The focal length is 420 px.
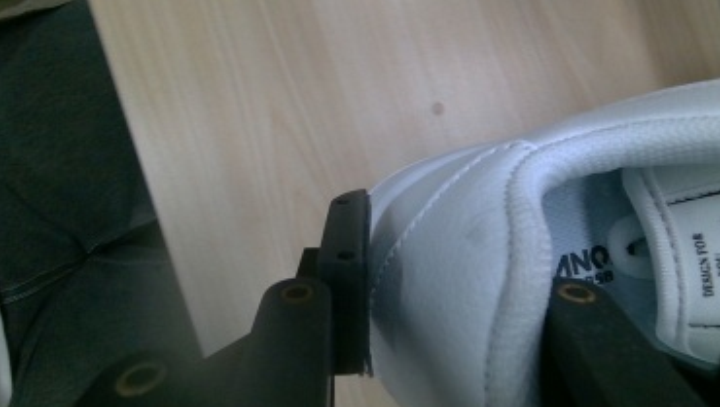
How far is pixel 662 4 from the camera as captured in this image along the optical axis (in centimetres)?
21.5

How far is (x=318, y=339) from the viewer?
6.1 centimetres

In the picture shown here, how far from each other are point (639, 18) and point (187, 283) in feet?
0.88

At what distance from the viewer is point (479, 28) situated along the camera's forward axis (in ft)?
0.71

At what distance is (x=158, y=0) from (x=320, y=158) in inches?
4.64

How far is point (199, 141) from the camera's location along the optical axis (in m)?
0.22

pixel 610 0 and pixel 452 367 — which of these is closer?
pixel 452 367

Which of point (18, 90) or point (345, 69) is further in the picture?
point (18, 90)

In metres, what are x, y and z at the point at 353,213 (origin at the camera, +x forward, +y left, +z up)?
(0.100, 0.002, -0.002)

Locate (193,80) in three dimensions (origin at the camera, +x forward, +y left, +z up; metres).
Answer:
(0.218, 0.085, 0.063)

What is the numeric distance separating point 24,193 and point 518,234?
37.4cm

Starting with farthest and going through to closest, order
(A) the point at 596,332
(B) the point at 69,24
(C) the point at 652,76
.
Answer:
(B) the point at 69,24 > (C) the point at 652,76 > (A) the point at 596,332

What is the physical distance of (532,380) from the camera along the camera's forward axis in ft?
0.23

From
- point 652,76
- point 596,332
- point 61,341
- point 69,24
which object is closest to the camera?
point 596,332

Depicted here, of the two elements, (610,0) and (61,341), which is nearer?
(610,0)

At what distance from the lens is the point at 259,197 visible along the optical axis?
21.4cm

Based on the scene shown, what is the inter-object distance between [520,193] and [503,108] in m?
0.15

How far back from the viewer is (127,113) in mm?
217

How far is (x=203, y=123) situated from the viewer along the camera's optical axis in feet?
0.71

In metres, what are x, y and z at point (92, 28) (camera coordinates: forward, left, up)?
(0.334, 0.209, 0.137)

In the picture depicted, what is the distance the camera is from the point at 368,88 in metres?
0.22

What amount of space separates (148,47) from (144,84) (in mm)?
19

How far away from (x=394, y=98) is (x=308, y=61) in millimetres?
48
